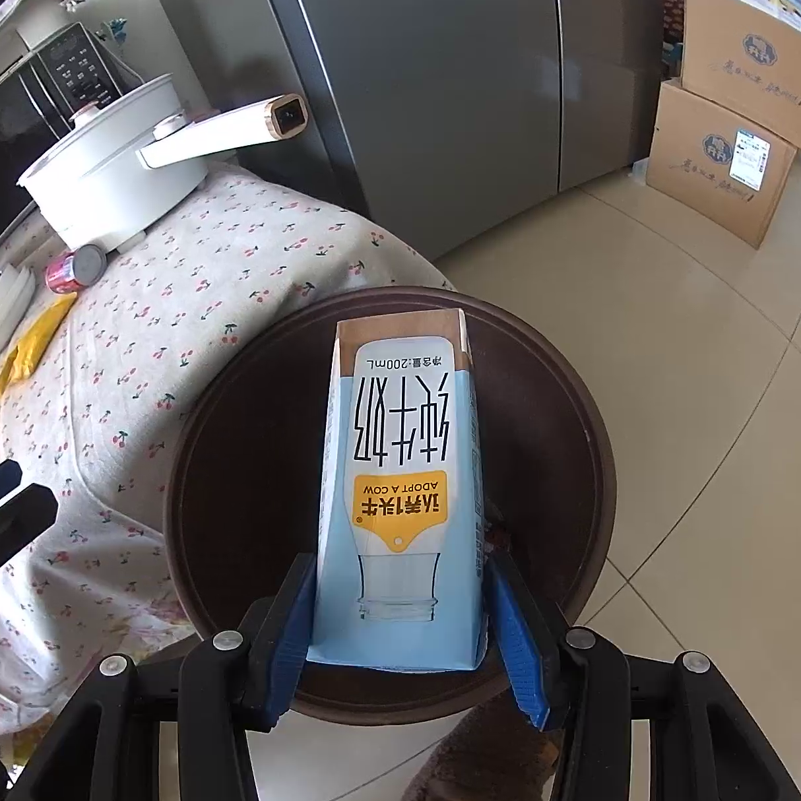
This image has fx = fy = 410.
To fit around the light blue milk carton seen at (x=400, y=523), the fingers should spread 5 centimetres.
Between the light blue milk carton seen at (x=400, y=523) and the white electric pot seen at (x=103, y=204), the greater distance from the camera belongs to the white electric pot.
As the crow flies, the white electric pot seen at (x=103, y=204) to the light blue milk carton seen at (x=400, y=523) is 48 centimetres.
